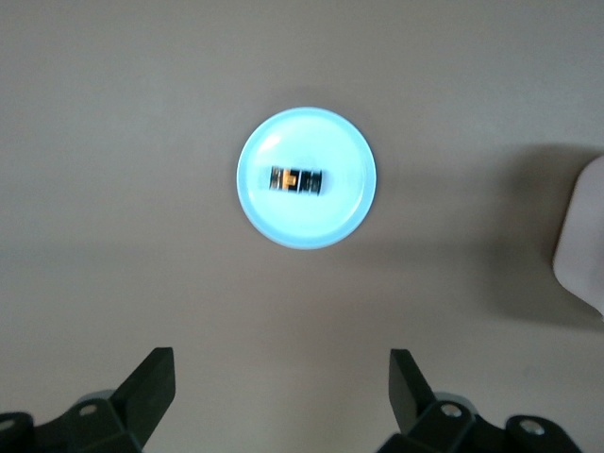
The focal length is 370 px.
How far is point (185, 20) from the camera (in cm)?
46.6
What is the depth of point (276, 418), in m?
0.589
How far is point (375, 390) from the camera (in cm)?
57.3
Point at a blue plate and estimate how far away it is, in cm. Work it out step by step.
Location: (283, 223)
Opposite edges: (236, 178), (376, 178)
Apparent size = 376 - 236 = 140 px
Real size ≈ 18.6 cm
Depth = focal length * real size / apparent size = 370 * 18.6 / 140 = 49.2 cm
